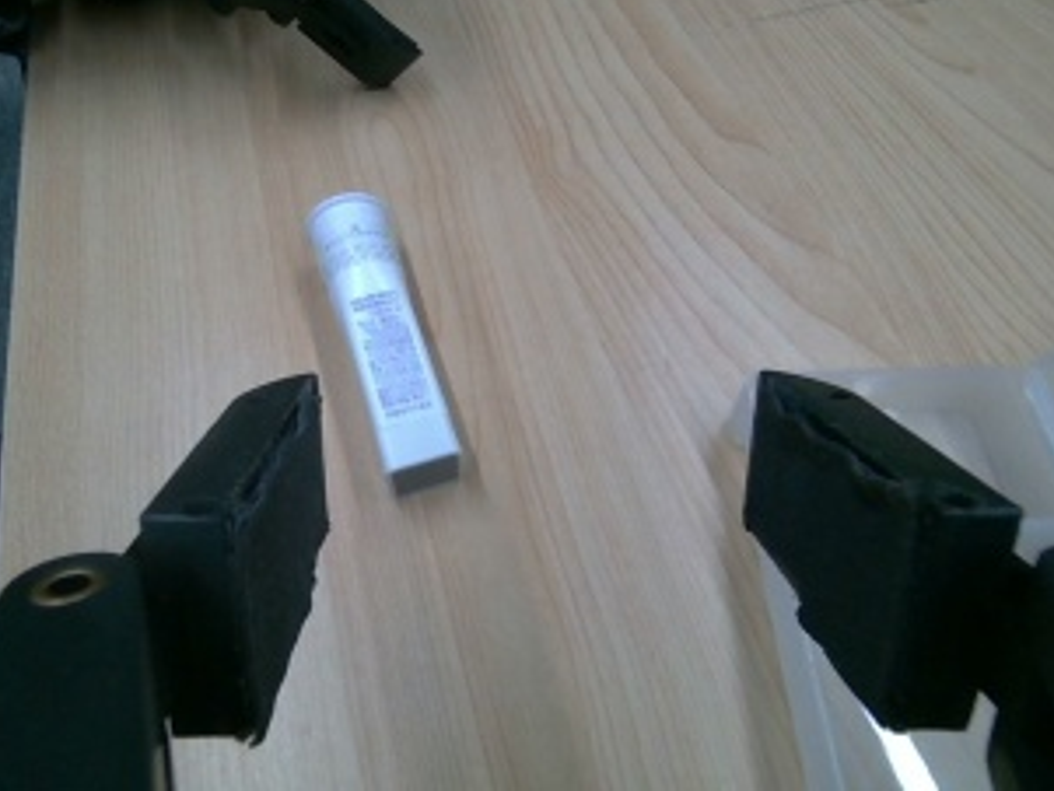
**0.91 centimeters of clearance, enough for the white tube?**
No.

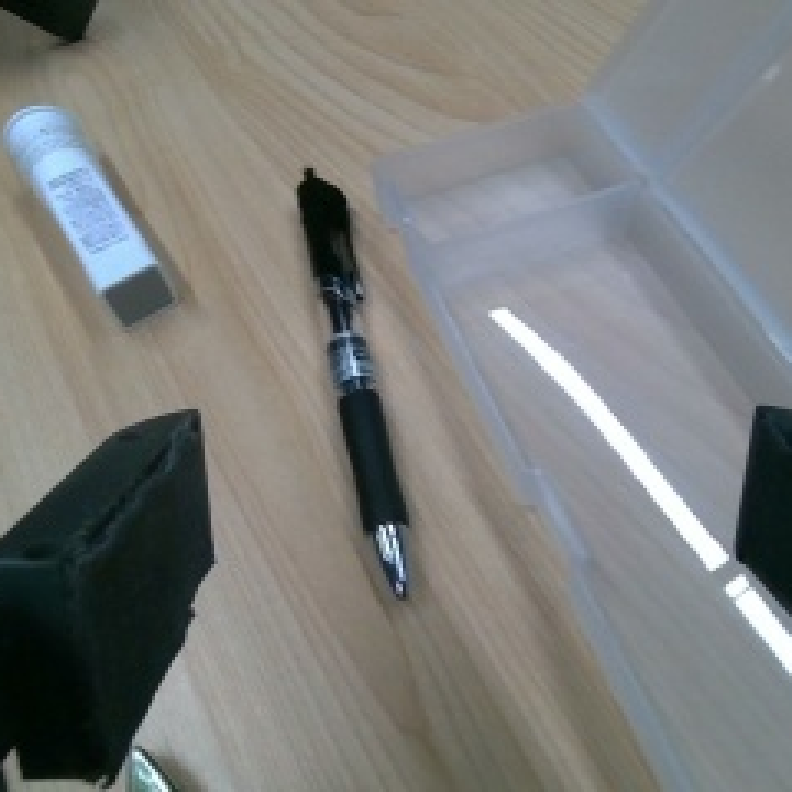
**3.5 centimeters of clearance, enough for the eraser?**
Yes.

